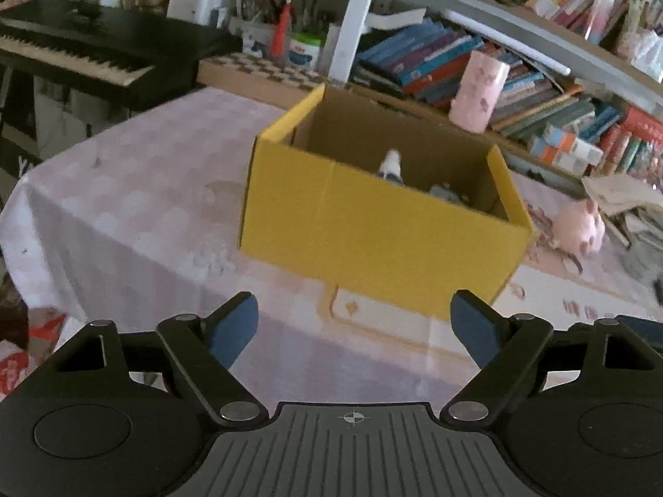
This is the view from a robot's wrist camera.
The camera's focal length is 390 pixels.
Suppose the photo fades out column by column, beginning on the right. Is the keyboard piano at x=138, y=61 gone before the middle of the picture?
no
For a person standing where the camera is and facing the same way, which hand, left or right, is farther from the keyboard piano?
right
